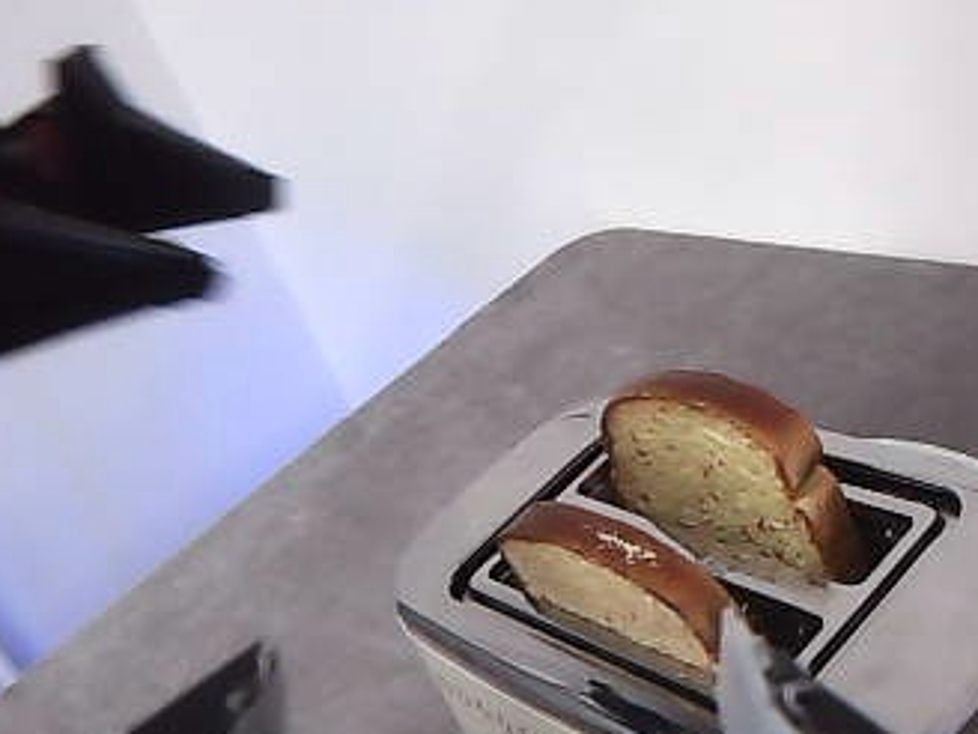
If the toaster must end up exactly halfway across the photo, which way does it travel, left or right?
left
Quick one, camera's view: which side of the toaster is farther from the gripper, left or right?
right
